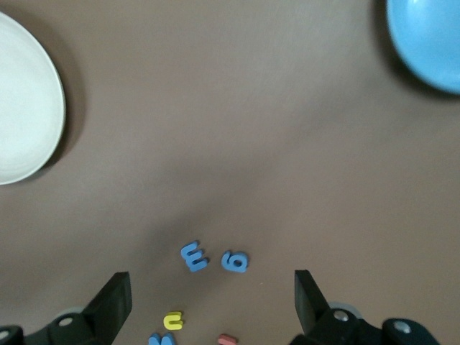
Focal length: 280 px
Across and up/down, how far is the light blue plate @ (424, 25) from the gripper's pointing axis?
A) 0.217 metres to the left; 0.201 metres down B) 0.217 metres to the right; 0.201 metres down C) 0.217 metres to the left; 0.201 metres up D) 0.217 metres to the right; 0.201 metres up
D
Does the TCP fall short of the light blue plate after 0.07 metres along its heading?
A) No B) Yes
B
